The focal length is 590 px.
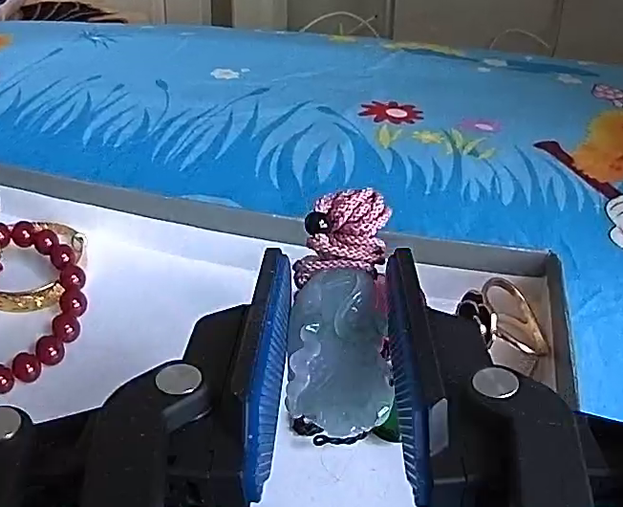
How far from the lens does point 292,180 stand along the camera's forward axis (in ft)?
1.02

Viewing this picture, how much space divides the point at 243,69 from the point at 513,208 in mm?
225

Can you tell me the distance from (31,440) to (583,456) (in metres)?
0.07

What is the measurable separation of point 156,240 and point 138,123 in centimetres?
13.0

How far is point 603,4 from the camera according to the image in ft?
2.11

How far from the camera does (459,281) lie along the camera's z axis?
23.0cm

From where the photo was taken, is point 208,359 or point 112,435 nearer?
point 112,435

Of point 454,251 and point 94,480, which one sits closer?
point 94,480

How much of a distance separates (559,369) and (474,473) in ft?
0.45

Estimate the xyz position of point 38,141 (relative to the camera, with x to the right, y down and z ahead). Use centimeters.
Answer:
(-17.2, -6.3, 33.8)

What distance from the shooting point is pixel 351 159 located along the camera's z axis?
0.33m

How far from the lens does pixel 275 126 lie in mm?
353

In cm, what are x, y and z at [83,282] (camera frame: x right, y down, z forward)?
(-9.3, 1.5, 23.0)

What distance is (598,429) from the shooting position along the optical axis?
0.07 m

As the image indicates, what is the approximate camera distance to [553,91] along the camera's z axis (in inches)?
15.63

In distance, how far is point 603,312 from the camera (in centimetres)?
23.6

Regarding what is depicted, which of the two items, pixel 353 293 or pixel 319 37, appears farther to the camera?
pixel 319 37

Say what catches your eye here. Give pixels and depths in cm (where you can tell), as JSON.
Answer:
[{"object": "red bead bracelet", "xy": [20, 335]}, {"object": "pale green jade pendant", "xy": [340, 359], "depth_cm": 11.6}, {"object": "gold ring", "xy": [512, 306]}, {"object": "pink cord knot", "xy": [350, 220]}]
